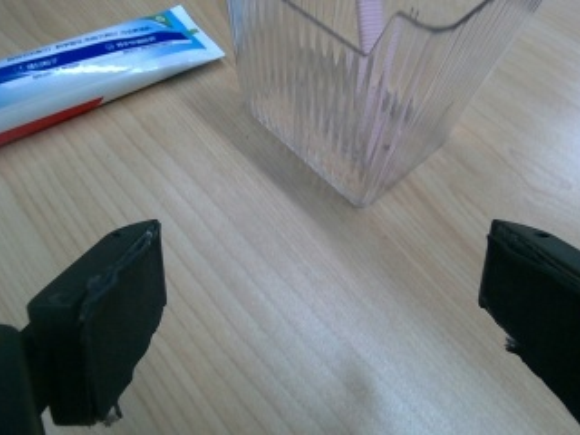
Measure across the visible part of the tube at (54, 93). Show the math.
Real span ≈ 3.7 cm
Endpoints: (38, 50), (64, 118)
Span in pixels = sqrt((64 - 38)^2 + (118 - 50)^2) = 73 px
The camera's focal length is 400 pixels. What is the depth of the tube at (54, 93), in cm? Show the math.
Depth = focal length * real span / span in pixels = 400 * 3.7 / 73 = 20.3 cm
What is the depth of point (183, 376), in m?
0.16
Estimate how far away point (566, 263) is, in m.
0.07
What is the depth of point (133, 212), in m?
0.20
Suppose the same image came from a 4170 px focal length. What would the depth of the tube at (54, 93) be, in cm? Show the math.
Depth = focal length * real span / span in pixels = 4170 * 3.7 / 73 = 211.4 cm
